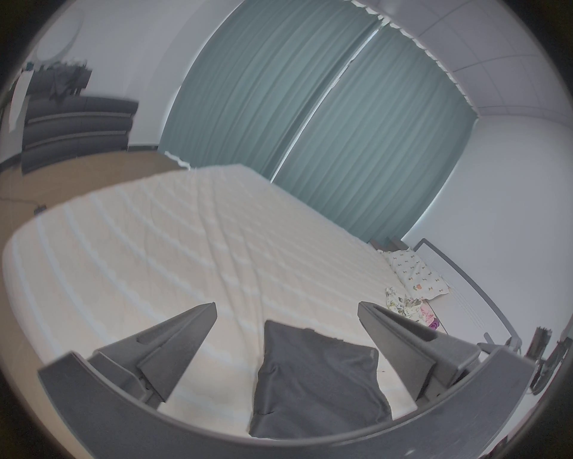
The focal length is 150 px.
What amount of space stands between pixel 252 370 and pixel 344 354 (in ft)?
0.71

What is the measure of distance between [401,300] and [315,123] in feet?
5.32

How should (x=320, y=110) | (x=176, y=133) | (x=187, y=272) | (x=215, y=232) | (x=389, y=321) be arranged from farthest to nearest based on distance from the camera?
(x=176, y=133) → (x=320, y=110) → (x=215, y=232) → (x=187, y=272) → (x=389, y=321)

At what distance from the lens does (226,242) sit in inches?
15.86

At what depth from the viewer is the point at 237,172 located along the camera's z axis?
986 mm

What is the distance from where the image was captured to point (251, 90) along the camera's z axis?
1.23 meters

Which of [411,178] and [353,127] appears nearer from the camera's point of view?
[353,127]

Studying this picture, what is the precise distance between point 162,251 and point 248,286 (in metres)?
0.20

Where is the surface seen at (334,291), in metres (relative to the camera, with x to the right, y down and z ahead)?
(0.166, 0.215, 0.502)

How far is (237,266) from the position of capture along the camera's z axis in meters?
0.36

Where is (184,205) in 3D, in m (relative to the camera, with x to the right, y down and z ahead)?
(-0.305, -0.073, 0.414)

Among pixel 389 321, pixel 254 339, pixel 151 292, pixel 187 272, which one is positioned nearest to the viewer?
pixel 389 321

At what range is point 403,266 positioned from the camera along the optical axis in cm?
123.2

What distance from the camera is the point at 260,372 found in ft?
0.60

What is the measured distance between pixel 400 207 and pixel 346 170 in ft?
2.75

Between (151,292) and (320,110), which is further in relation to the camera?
(320,110)

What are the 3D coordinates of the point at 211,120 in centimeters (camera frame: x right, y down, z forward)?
(-81.3, -118.3, 137.2)

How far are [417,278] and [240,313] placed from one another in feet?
4.86

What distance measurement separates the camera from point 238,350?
207 millimetres

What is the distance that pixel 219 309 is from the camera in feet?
0.82

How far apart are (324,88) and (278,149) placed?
0.80 metres

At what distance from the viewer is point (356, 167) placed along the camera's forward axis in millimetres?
1486

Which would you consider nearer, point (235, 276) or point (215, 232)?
point (235, 276)
